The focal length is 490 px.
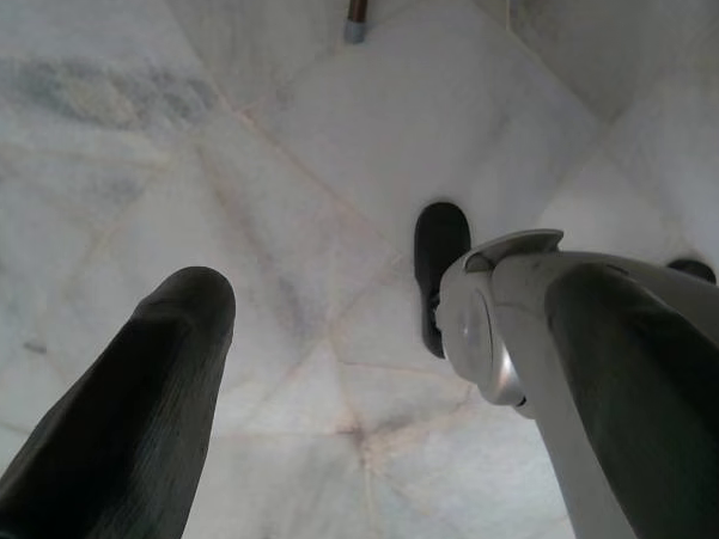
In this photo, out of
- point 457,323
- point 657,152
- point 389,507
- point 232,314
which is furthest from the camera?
point 389,507

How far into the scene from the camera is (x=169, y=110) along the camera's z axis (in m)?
0.606

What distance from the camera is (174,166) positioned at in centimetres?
61.4

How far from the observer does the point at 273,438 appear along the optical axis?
0.645m

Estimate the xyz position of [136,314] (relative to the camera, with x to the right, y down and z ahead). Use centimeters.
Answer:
(-3.7, 0.7, 8.0)

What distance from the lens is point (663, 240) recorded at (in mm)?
603

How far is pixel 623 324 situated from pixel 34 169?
735 millimetres

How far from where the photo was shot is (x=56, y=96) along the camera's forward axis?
2.018ft

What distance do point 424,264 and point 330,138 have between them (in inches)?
7.60

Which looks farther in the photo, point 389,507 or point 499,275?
point 389,507

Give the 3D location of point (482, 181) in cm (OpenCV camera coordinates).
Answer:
(15.1, -10.8, 59.6)

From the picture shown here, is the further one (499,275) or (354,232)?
(354,232)

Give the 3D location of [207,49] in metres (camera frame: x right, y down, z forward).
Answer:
(-0.187, -0.272, 0.595)

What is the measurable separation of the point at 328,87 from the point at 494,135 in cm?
21.1

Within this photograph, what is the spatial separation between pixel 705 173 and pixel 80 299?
0.811m

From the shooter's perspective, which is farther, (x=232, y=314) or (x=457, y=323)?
(x=457, y=323)

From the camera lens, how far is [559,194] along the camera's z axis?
596 millimetres

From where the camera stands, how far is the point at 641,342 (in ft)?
0.240

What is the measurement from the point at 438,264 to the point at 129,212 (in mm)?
399

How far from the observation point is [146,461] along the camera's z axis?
6.1 centimetres

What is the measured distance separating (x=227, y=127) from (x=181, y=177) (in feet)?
0.287

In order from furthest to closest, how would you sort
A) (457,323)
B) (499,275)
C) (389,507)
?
(389,507)
(457,323)
(499,275)

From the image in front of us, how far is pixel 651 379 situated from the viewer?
2.73 inches
